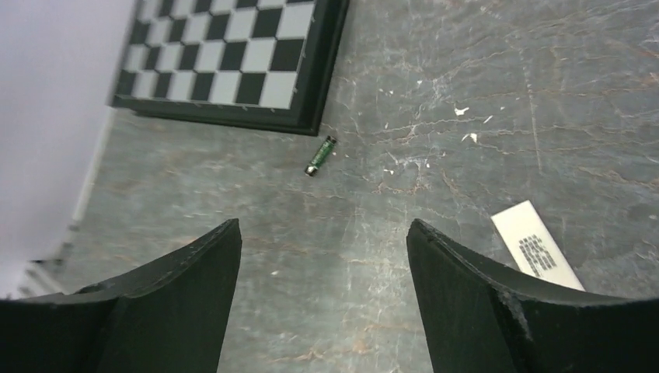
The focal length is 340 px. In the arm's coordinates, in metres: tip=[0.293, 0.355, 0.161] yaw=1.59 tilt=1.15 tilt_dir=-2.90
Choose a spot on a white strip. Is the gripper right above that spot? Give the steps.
White strip: at (536, 252)
Where the gripper would land: (405, 242)
Error right in the image ≈ 0.094 m
Error up in the image ≈ -0.010 m
Image right, in the arm's axes = (cos(yaw), sin(yaw)) = (cos(1.59), sin(1.59)) = (-0.019, 1.000)
Image up, in the arm's axes = (-sin(yaw), cos(yaw)) = (-1.000, -0.019)
Move = error right × image right + error up × image up = 0.094 × (-0.019, 1.000) + (-0.010) × (-1.000, -0.019) = (0.008, 0.094) m
New position = tip + move = (0.293, 0.355) + (0.008, 0.094) = (0.301, 0.449) m
Length of the move = √(0.008² + 0.094²) = 0.094 m
Lined up (within 0.02 m)? 0.094 ≥ 0.02, so no
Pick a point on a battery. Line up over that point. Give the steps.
Battery: at (326, 148)
Where the gripper would land: (405, 242)
Error right in the image ≈ -0.070 m
Error up in the image ≈ 0.090 m
Image right, in the arm's axes = (cos(yaw), sin(yaw)) = (cos(1.59), sin(1.59)) = (-0.019, 1.000)
Image up, in the arm's axes = (-sin(yaw), cos(yaw)) = (-1.000, -0.019)
Move = error right × image right + error up × image up = -0.070 × (-0.019, 1.000) + 0.090 × (-1.000, -0.019) = (-0.089, -0.072) m
New position = tip + move = (0.293, 0.355) + (-0.089, -0.072) = (0.204, 0.283) m
Length of the move = √((-0.089)² + (-0.072)²) = 0.114 m
Lined up before moving (within 0.02 m)? 0.114 ≥ 0.02, so no
